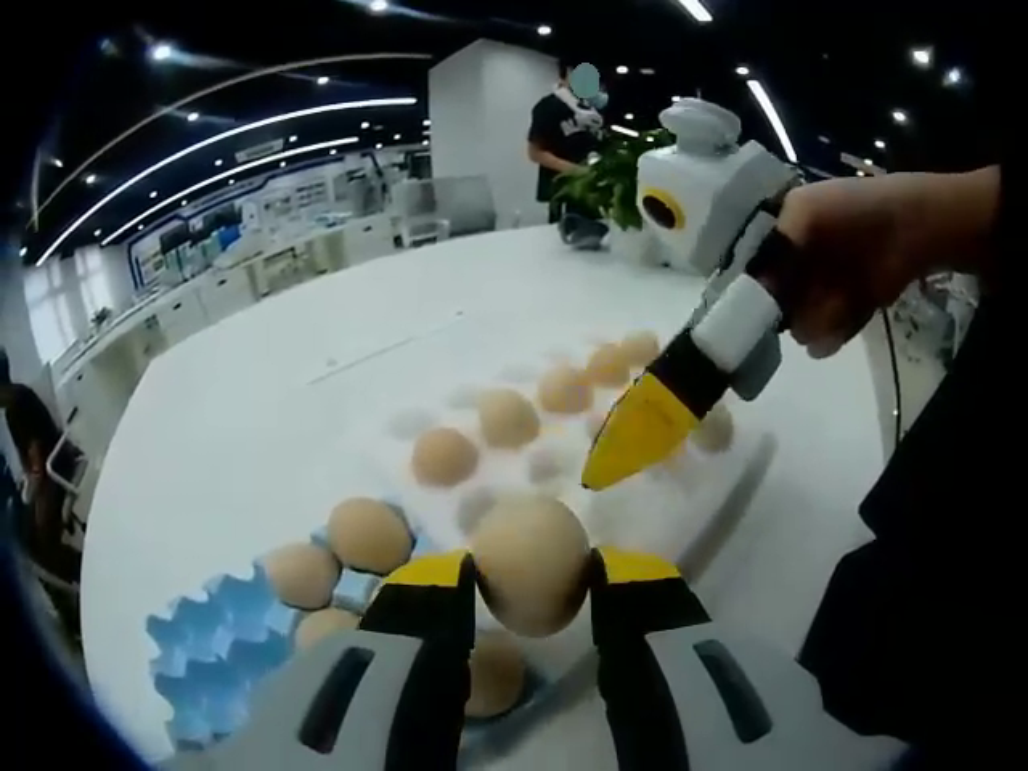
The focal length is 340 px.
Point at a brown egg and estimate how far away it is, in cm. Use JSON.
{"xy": [444, 461], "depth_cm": 20.0}
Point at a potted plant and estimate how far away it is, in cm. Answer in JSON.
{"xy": [604, 188], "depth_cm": 67.9}
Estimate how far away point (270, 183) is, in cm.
291.6
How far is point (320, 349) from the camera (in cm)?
43.1
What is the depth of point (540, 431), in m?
0.24
